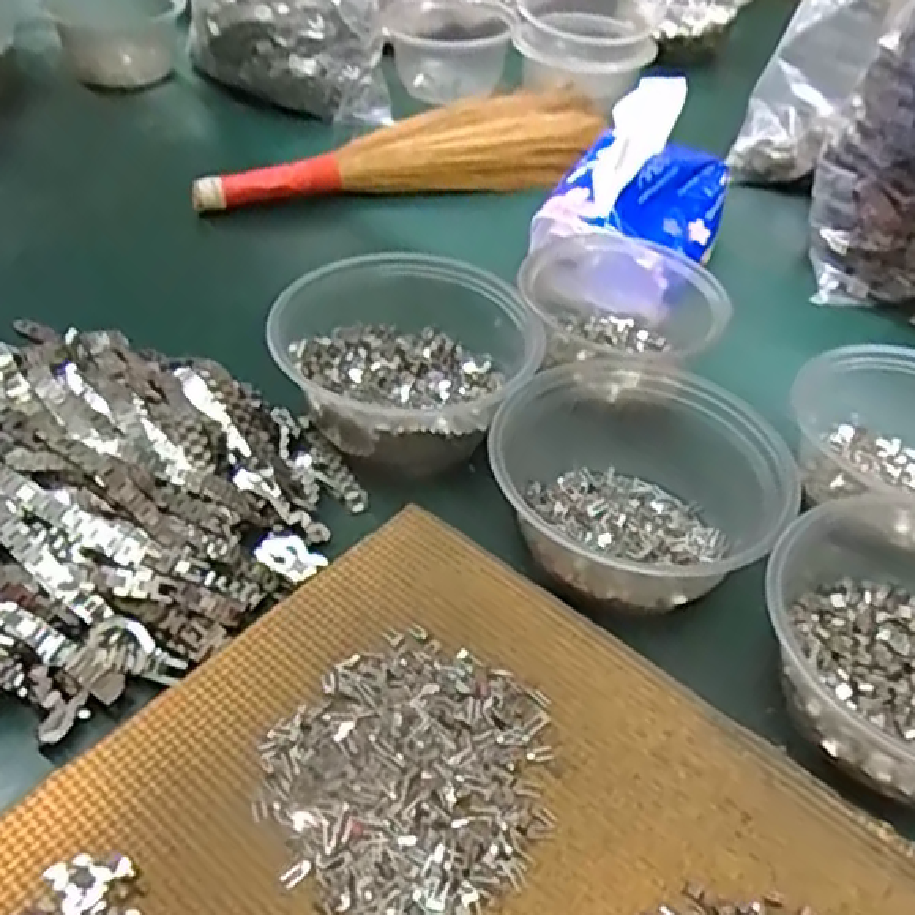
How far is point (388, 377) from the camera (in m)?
0.471
